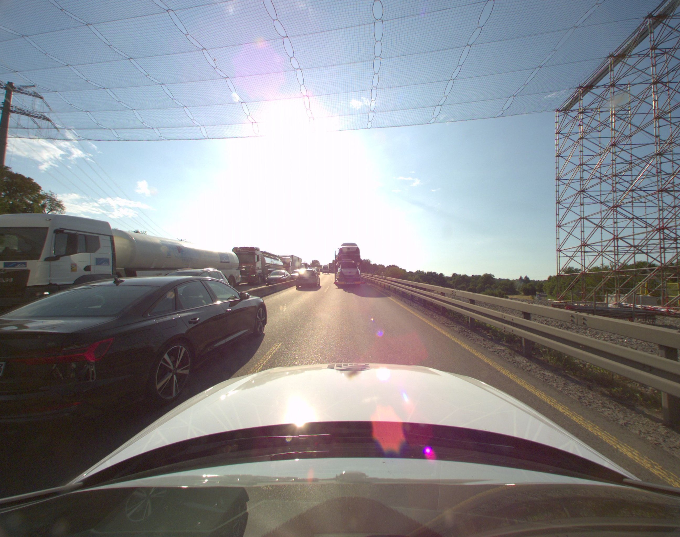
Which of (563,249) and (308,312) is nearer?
(308,312)

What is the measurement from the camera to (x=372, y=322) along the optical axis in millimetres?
7120

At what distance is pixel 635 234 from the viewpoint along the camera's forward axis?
14.7 meters

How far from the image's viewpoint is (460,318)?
751cm

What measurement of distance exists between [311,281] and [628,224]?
2363 cm

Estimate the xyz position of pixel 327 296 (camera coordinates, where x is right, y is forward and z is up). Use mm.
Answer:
(-975, 14085, -1636)

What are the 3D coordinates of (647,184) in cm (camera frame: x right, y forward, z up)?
(2034, 1711, 548)

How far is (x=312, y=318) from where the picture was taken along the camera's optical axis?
25.4 ft

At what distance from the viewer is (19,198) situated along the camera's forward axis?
77277 millimetres

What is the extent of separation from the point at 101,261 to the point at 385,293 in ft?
43.1

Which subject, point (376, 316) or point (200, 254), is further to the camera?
point (200, 254)

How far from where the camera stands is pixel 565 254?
20774 millimetres

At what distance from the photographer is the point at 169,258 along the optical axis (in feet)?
41.2

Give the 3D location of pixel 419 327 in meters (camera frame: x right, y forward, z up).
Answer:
(1.90, 6.46, -1.52)

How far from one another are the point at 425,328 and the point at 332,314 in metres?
3.22

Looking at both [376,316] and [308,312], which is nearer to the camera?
[376,316]

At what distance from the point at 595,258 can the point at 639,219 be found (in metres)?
4.93

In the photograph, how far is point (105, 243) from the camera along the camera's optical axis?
29.6 feet

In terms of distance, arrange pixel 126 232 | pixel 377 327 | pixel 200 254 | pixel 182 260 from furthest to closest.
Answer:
pixel 200 254 > pixel 182 260 > pixel 126 232 > pixel 377 327

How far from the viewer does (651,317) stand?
10.9m

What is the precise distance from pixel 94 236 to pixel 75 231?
2.13 ft

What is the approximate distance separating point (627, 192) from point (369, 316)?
23.3 meters

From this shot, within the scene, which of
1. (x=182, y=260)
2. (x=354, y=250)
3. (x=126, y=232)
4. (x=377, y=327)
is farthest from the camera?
(x=354, y=250)
